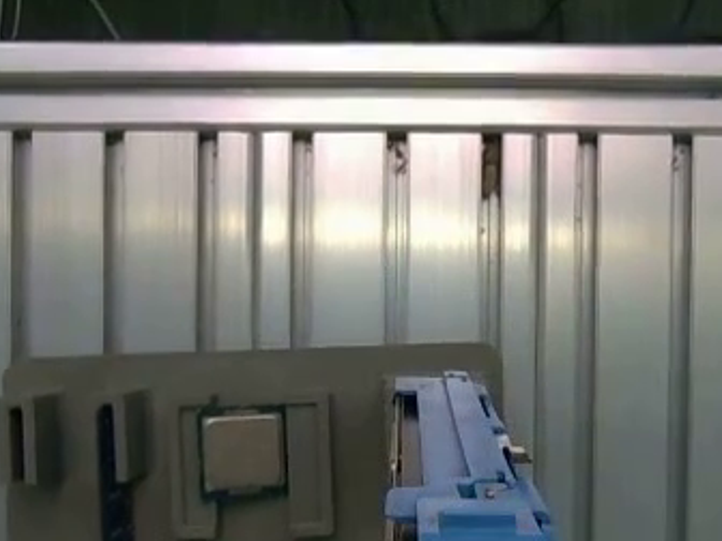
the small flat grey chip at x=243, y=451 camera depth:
34.1 centimetres.
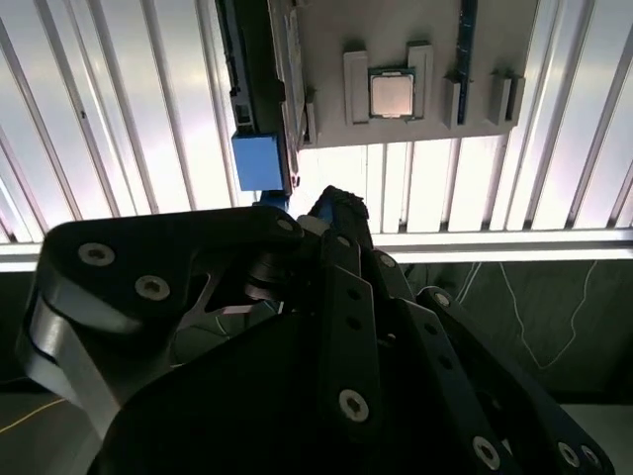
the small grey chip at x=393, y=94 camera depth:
29.9 centimetres.
